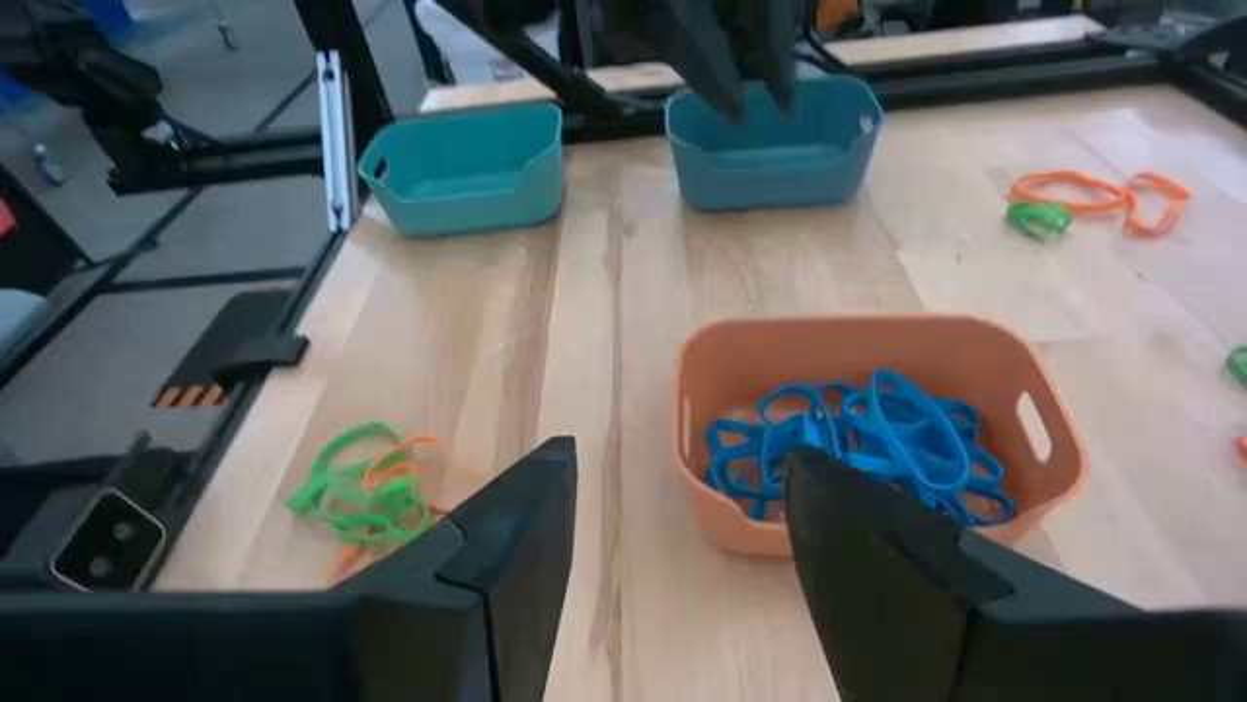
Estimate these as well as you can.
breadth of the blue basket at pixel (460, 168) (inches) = 5.7
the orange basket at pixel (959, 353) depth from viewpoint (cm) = 29.7
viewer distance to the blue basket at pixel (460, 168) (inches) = 21.8
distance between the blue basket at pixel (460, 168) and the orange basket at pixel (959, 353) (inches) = 16.9
